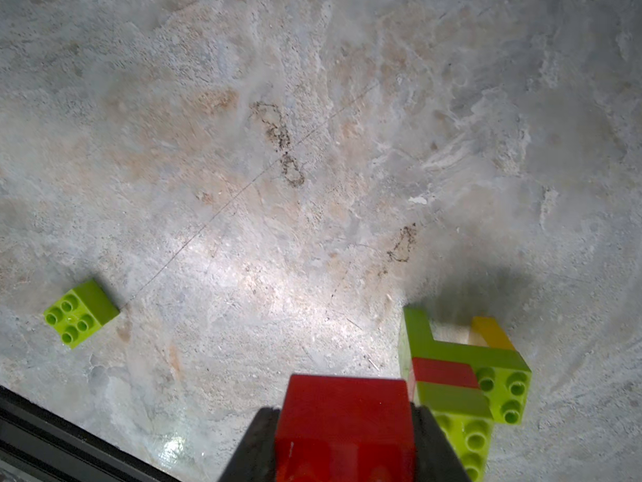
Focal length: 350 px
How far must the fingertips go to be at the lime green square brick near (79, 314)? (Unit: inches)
9.3 inches.
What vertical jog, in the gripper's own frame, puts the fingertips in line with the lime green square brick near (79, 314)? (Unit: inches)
Down by 2.9 inches.
